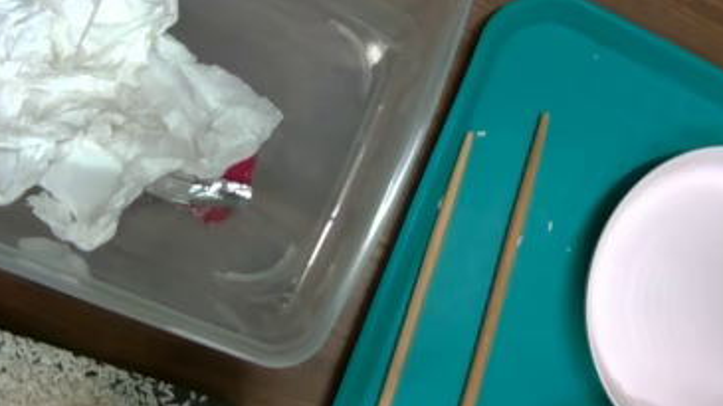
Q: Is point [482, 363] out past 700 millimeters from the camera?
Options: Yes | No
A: No
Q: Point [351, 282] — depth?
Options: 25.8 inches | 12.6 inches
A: 12.6 inches
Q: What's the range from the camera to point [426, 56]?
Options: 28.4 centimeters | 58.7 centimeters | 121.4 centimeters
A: 28.4 centimeters
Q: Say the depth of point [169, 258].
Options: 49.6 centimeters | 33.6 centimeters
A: 33.6 centimeters
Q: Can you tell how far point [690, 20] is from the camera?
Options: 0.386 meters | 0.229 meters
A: 0.386 meters
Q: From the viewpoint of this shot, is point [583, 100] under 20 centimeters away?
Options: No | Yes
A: No
